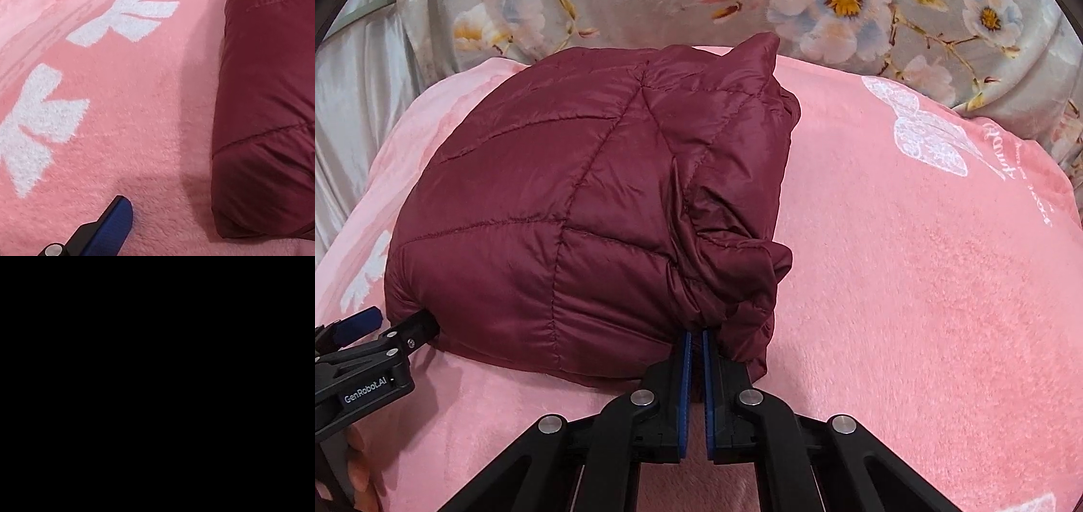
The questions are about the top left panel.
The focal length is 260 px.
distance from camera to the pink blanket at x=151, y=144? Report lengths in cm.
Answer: about 14.4 centimetres
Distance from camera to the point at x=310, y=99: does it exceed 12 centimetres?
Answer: no
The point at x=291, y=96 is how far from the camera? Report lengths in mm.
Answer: about 76 millimetres
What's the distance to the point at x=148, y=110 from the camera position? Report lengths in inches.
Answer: about 6.3 inches
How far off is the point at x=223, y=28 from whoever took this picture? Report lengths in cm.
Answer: about 20.8 centimetres
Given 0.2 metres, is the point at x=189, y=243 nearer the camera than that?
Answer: yes
